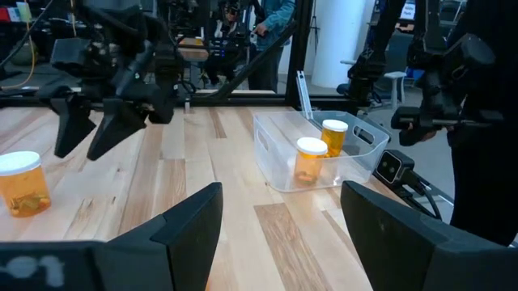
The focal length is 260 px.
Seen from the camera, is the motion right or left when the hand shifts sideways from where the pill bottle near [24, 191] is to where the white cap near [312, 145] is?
Right.
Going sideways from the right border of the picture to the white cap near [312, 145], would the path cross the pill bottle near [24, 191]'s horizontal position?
No.
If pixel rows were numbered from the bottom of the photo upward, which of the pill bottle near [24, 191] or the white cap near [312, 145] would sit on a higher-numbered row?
The white cap.
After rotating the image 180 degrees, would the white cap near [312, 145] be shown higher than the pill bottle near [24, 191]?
No.
